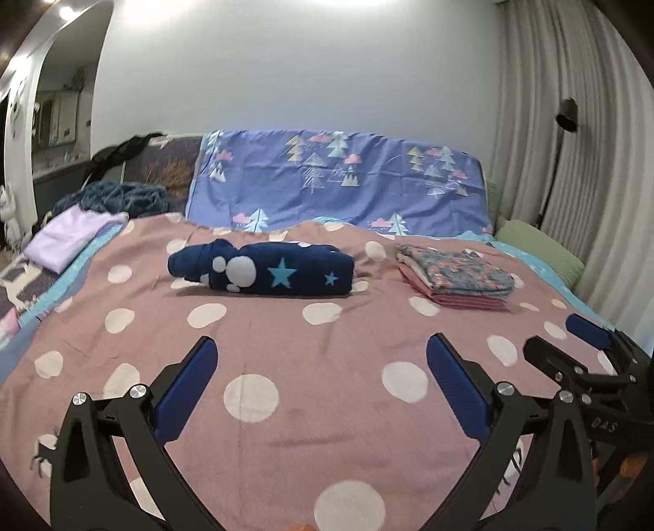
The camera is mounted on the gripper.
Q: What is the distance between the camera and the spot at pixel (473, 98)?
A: around 113.9 cm
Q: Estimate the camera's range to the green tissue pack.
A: green tissue pack not visible
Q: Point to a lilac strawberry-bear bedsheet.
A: can't see any lilac strawberry-bear bedsheet
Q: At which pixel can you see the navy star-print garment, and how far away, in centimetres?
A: (261, 272), 47.7 cm
